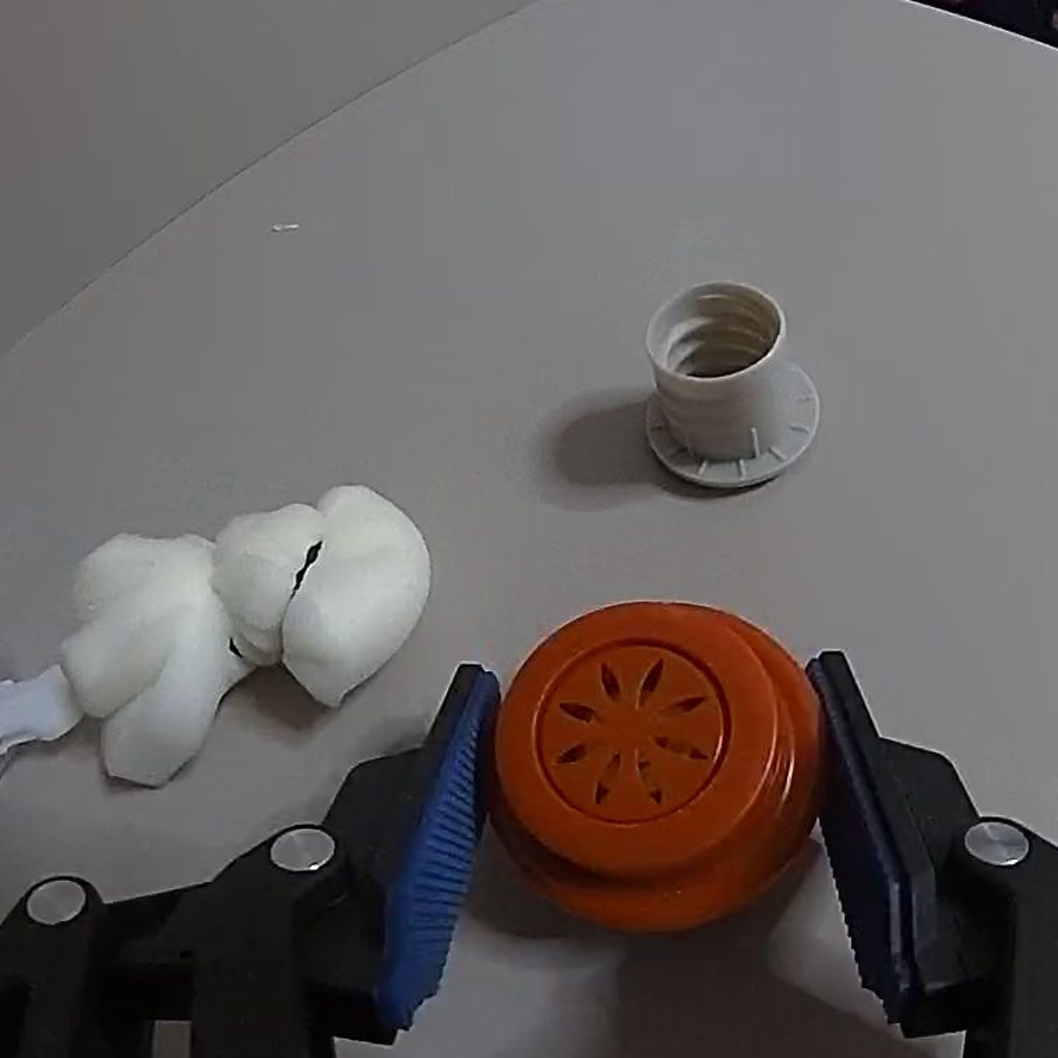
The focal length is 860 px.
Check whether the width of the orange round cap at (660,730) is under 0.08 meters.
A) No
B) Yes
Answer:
B
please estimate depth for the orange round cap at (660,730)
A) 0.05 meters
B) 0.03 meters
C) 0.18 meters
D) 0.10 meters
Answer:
D
